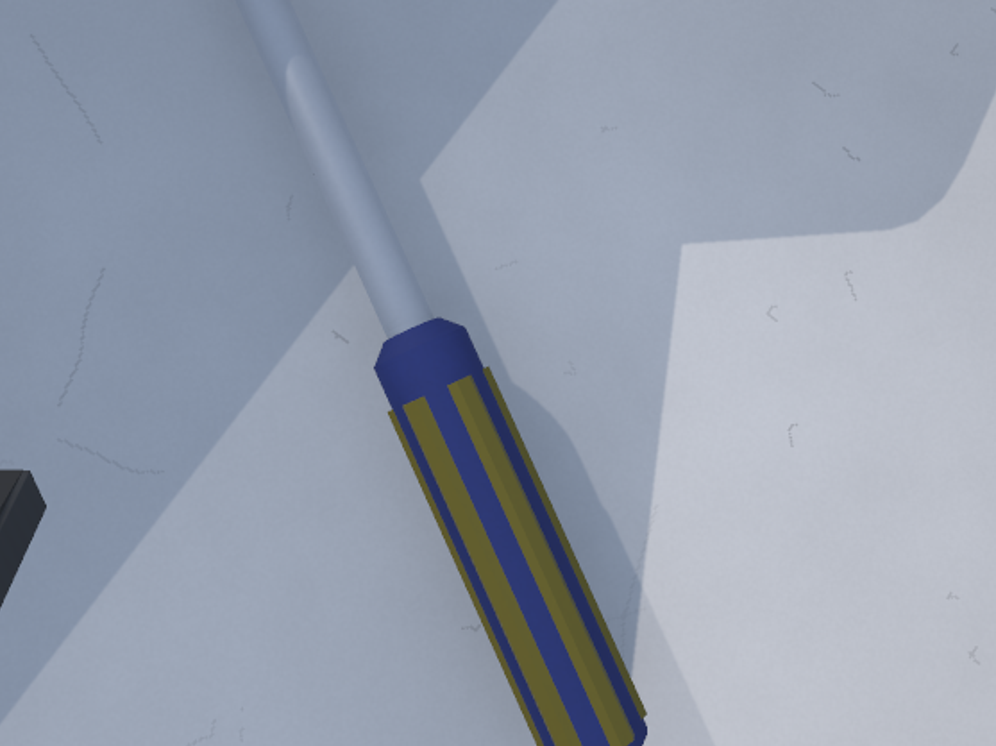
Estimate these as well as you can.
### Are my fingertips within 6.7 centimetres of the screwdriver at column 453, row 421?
yes

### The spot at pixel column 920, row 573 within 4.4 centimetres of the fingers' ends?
no

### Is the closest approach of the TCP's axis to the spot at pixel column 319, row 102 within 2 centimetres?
no

